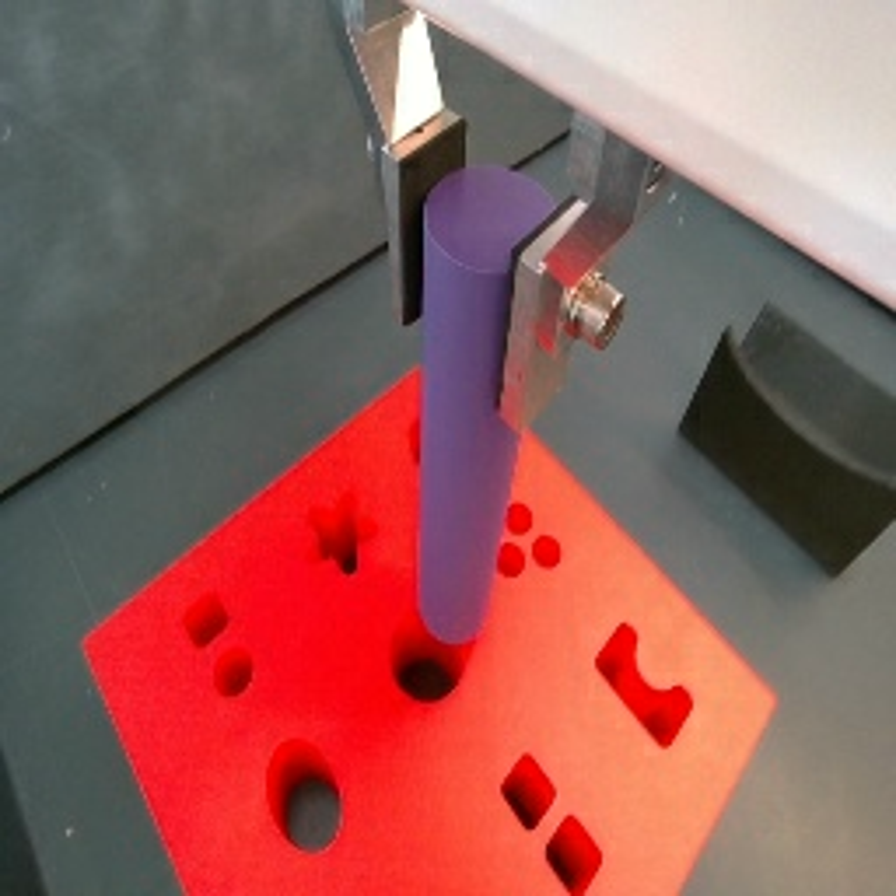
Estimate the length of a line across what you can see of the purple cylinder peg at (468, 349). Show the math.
Physical size ~ 15.3 cm
Opposite edges: (428, 629), (494, 168)
Size in the image = sqrt((494 - 428)**2 + (629 - 168)**2) = 466 px
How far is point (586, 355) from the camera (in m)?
0.420
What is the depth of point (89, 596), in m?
0.309
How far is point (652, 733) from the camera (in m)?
0.271
